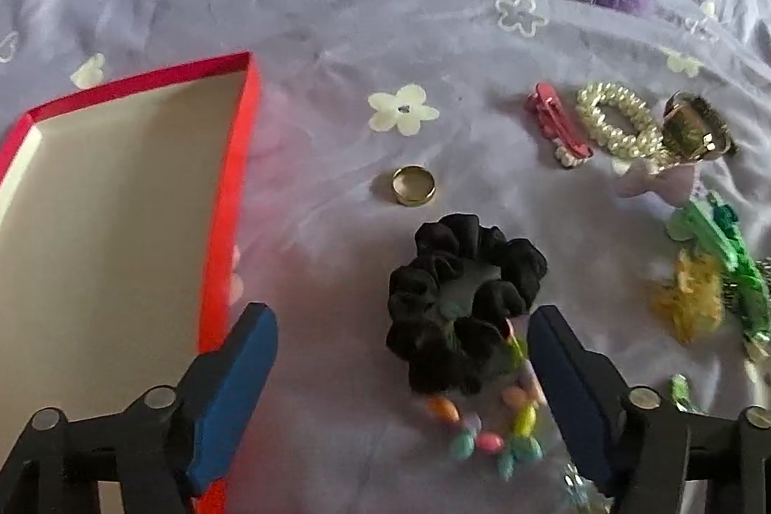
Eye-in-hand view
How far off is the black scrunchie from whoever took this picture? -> 14.4 cm
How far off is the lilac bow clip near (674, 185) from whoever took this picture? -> 19.2 cm
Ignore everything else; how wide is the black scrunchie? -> 5.0 cm
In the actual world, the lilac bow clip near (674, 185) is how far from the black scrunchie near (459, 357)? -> 14.4 cm
